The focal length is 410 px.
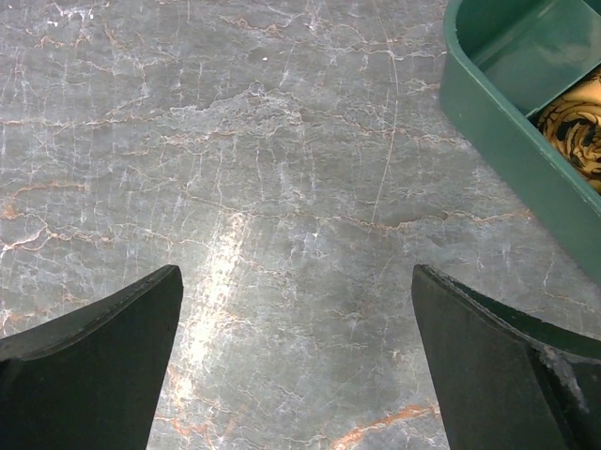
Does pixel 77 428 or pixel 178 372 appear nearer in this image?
pixel 77 428

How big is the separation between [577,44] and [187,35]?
258 millimetres

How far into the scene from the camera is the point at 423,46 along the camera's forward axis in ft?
0.87

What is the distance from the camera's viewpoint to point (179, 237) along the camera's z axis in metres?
0.28

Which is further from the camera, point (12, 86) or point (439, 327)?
point (12, 86)

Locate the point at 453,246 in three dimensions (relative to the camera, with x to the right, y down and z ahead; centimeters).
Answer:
(9.5, 1.3, 25.1)

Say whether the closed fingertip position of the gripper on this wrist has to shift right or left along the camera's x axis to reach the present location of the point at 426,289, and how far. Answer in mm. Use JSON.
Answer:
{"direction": "right", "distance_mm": 43}

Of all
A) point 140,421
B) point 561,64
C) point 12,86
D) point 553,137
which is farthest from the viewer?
point 12,86

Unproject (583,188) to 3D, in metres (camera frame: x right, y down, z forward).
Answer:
(0.116, -0.015, 0.164)

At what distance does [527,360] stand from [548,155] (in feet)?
0.41

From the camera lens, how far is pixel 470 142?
25.4 cm

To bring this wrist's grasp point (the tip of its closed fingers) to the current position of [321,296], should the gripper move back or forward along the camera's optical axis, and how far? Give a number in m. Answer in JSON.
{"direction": "forward", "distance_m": 0.113}

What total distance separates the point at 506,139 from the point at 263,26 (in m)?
0.18

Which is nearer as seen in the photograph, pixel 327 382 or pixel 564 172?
pixel 564 172

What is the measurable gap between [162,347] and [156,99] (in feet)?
0.73

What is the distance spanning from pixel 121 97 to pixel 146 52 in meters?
0.04

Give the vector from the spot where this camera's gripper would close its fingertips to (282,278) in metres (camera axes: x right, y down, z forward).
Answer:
(-0.010, 0.018, 0.118)

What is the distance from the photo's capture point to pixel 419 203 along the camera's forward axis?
25.7 cm

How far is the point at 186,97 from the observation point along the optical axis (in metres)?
0.29

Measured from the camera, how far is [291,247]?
269mm

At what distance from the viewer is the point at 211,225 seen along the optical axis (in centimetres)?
28.0

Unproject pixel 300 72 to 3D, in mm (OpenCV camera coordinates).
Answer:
(0, -105, 279)

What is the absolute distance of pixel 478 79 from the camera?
6.89 inches

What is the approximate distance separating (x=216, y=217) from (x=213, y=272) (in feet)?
0.12

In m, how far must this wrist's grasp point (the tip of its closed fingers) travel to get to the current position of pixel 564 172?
0.12

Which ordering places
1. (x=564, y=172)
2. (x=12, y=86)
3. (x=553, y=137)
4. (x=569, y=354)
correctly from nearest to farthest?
(x=569, y=354), (x=564, y=172), (x=553, y=137), (x=12, y=86)

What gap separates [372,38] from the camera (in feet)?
0.89
